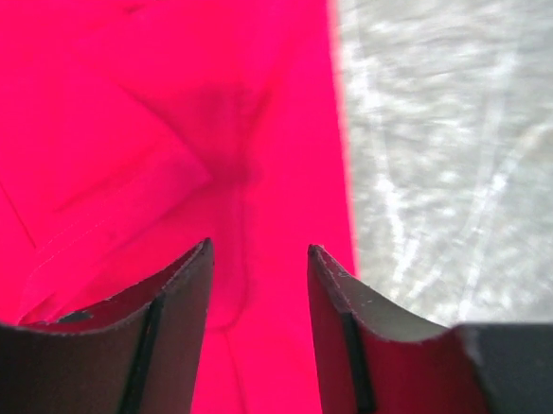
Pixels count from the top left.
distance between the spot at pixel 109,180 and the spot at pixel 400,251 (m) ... 0.244
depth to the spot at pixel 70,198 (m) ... 0.203
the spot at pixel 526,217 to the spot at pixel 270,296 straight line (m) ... 0.318
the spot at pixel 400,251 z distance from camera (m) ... 0.329
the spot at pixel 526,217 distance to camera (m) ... 0.408
